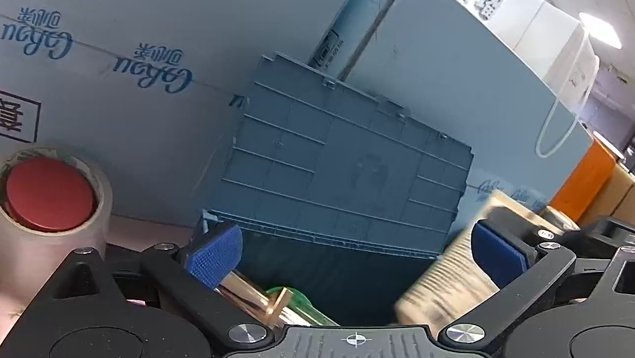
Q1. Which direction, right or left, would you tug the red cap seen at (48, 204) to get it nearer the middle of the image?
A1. right

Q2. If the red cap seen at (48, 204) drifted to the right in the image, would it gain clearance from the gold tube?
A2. no

